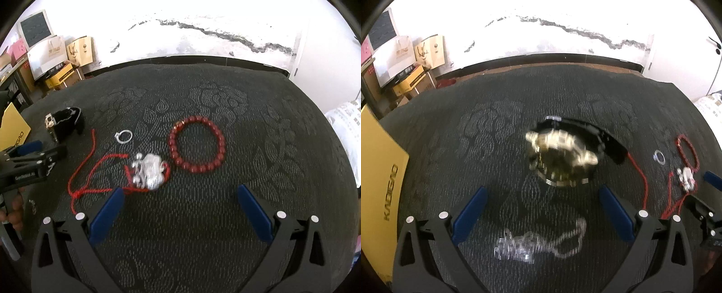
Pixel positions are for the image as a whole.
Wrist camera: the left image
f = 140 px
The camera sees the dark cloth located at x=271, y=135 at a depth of 14.5 cm.
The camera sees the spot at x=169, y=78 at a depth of 22.4 cm.
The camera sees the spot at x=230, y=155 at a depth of 13.3 cm.
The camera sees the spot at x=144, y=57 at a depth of 119.8 cm.
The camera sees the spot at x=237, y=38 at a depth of 95.2 cm.
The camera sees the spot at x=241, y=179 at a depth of 11.8 cm.
